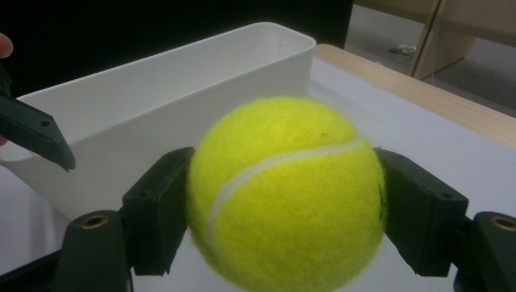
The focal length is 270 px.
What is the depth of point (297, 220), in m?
0.068
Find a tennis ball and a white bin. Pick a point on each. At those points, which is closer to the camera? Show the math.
Tennis ball: at (285, 215), depth: about 6.8 cm
White bin: at (155, 118), depth: about 20.2 cm
Depths: 6.8 < 20.2
Answer: tennis ball
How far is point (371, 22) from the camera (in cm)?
239.4
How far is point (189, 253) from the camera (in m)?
0.214
